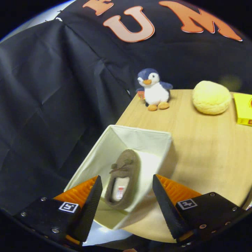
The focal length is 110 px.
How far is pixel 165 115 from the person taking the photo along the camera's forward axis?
516 mm

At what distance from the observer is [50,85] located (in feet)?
2.05

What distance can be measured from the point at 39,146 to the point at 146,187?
2.321ft

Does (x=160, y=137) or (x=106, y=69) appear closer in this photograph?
(x=160, y=137)

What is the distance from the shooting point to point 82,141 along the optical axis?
2.807ft

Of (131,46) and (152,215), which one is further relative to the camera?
(131,46)

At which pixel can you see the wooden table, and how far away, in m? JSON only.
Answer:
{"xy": [214, 147], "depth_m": 0.299}

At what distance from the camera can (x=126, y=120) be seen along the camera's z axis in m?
0.64

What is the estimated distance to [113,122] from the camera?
3.446 feet

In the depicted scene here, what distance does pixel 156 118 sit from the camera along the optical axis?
20.96 inches

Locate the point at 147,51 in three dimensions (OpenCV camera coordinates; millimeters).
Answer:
(139, -549, 580)

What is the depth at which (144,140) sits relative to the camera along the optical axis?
1.038 ft

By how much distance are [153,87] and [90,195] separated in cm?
53.0

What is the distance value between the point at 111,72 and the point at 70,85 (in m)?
0.35

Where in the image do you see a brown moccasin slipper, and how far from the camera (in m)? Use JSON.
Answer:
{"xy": [122, 174], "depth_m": 0.326}

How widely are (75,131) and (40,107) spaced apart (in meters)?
0.33

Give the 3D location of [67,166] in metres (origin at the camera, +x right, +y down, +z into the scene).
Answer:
(-0.442, 0.346, 0.739)

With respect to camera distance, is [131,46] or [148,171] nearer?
[148,171]

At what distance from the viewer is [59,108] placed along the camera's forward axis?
699mm

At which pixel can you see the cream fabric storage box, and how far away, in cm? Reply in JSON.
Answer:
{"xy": [95, 165], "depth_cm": 30.6}
